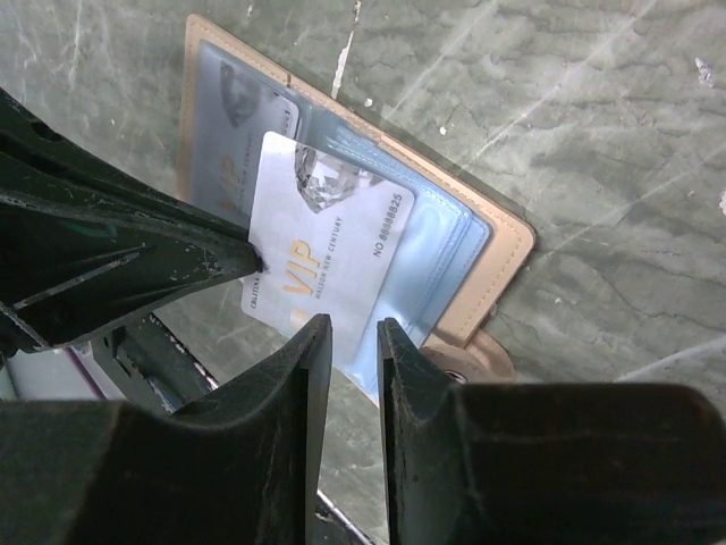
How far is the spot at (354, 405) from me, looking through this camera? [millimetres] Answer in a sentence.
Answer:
The estimated depth of the spot at (354, 405) from the camera is 205 millimetres.
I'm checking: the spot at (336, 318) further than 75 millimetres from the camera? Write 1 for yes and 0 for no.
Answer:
1
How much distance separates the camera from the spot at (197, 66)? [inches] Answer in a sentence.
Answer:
The camera sees the spot at (197, 66) at a depth of 7.4 inches.
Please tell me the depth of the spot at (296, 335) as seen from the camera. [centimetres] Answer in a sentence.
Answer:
The camera sees the spot at (296, 335) at a depth of 12.2 centimetres.
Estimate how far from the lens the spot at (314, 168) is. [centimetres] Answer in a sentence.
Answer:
From the viewpoint of this photo, the spot at (314, 168) is 15.1 centimetres away.
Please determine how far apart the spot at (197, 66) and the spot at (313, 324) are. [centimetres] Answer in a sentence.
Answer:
The distance from the spot at (197, 66) to the spot at (313, 324) is 12.9 centimetres.
